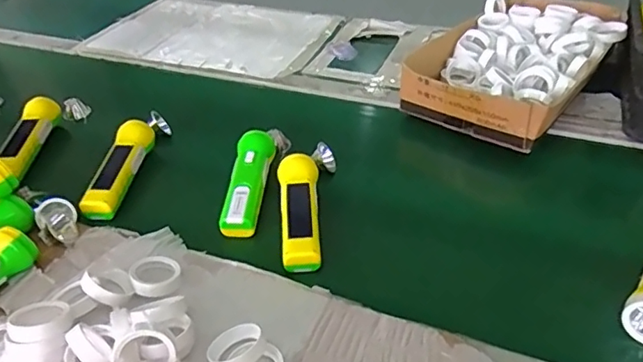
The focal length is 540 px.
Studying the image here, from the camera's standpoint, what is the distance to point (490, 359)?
1.610ft

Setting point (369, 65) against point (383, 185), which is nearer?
point (383, 185)

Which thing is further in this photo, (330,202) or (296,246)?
(330,202)

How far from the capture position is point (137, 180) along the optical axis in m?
0.738

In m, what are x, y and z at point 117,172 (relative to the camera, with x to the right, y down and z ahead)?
(-0.265, -0.011, 0.699)

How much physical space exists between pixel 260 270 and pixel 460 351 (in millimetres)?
223

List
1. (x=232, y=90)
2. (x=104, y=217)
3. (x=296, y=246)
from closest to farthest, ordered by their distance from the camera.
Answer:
(x=296, y=246), (x=104, y=217), (x=232, y=90)

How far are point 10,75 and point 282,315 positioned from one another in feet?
2.859

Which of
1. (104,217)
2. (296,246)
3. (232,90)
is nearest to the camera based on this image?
(296,246)

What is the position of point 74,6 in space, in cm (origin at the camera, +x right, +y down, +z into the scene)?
(-52.9, -37.3, 115.2)

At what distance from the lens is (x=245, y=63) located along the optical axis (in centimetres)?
91.9

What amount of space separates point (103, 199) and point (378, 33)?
22.04 inches

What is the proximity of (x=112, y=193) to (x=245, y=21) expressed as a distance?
50.5 centimetres

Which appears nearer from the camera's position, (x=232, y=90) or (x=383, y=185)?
(x=383, y=185)

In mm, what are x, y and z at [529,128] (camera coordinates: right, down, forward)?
(257, -65, 664)

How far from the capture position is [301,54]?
0.937 meters

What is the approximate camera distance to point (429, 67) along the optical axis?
0.810 metres

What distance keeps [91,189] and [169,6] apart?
54.5cm

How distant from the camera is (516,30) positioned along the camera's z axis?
0.835m

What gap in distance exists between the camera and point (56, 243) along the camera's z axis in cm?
62.7

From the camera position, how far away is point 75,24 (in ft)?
3.821

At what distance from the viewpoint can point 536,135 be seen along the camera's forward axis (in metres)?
0.666

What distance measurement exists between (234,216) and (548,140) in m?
0.442
